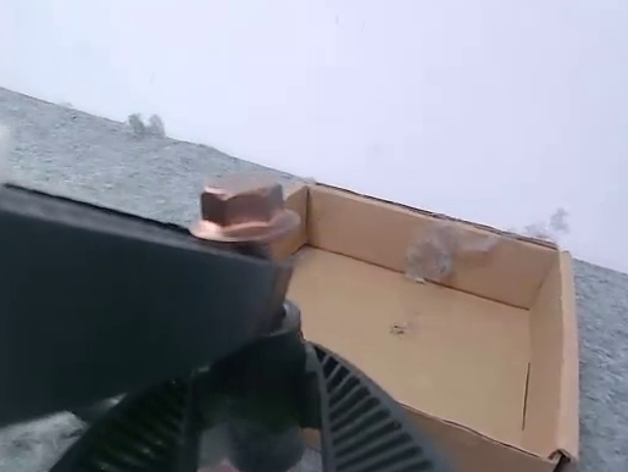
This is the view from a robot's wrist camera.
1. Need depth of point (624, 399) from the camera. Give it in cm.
About 27.2 cm from the camera.
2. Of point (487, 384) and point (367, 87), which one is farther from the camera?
It would be point (367, 87).
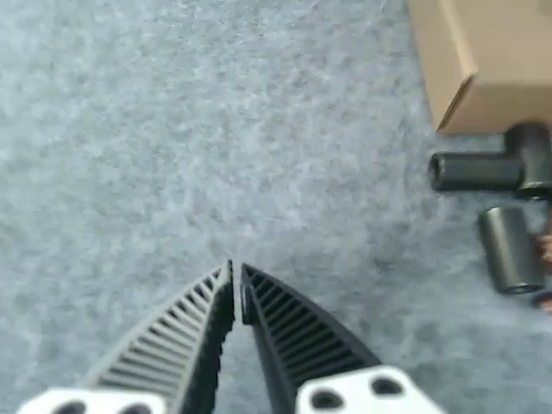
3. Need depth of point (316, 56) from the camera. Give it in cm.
About 22.4 cm from the camera.
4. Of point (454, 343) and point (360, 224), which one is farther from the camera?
It would be point (360, 224).
